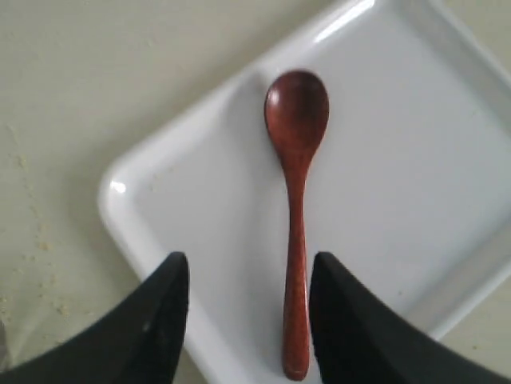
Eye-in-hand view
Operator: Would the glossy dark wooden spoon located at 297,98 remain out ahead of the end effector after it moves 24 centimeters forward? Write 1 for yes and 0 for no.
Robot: 0
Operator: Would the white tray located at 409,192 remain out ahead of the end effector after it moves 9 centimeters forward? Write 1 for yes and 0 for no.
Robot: 1
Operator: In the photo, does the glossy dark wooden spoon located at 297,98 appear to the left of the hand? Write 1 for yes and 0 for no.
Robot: 0
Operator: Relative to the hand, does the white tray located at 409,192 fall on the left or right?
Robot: right
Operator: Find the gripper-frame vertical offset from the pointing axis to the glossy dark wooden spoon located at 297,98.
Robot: 3.2 centimeters up
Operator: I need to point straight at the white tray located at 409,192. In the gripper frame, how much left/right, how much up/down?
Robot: 9.9 centimeters right / 2.5 centimeters down
